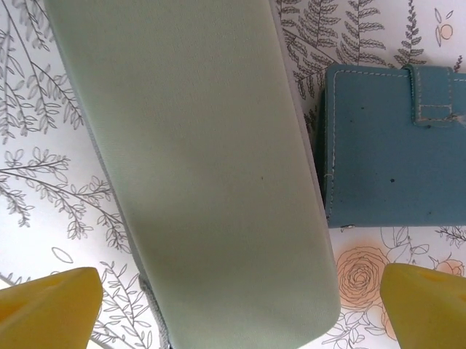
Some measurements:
Check whether the blue wallet lies right of the TCP. Answer yes or no.
yes
What movement along the gripper's own three axes takes its tips to the pale green pencil case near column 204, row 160, in millimetres? Use signs: + is right and down and forward.
[-12, -35, +18]
how far away is the blue wallet from the camera in this shot
I need it in millimetres.
131
How far vertically does the blue wallet sit from the gripper's forward line, in the gripper's own frame, in millimetres? Count down as positive.
-27
